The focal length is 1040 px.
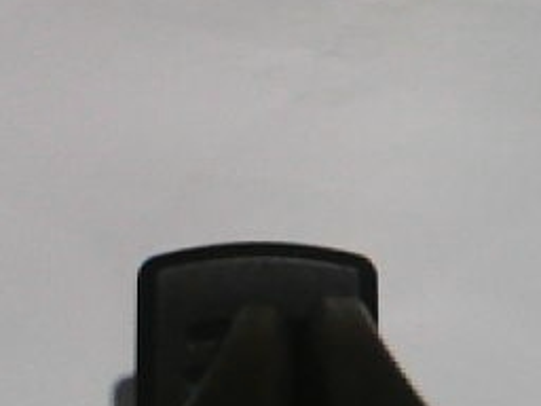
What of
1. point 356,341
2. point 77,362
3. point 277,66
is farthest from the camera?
point 277,66

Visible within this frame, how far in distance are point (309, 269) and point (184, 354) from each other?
2.2 centimetres

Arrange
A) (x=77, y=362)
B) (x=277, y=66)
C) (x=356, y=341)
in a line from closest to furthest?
(x=356, y=341)
(x=77, y=362)
(x=277, y=66)

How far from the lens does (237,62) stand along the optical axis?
247 mm

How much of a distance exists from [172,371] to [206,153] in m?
0.093

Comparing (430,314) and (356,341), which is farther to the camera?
(430,314)

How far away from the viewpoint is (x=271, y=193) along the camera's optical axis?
0.233m

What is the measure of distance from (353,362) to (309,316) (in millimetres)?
15

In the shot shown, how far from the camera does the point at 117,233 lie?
0.752ft

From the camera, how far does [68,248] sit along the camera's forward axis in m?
0.229

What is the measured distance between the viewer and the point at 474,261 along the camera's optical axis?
0.227 metres

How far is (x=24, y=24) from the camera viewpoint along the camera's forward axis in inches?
9.94

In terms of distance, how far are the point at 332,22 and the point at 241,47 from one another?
23mm

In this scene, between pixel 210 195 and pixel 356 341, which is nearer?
pixel 356 341

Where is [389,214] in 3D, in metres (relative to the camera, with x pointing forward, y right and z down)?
(0.231, 0.026, 0.003)

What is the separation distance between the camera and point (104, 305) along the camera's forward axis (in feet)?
0.730

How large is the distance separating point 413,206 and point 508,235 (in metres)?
0.022

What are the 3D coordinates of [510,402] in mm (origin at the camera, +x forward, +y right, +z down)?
(215, 49, 40)

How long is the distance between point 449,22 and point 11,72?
0.106m

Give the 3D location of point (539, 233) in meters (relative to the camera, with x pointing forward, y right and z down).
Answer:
(0.230, 0.059, 0.007)

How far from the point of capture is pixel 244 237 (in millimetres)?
225

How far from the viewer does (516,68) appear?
0.247 meters

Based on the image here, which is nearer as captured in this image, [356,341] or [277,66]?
[356,341]
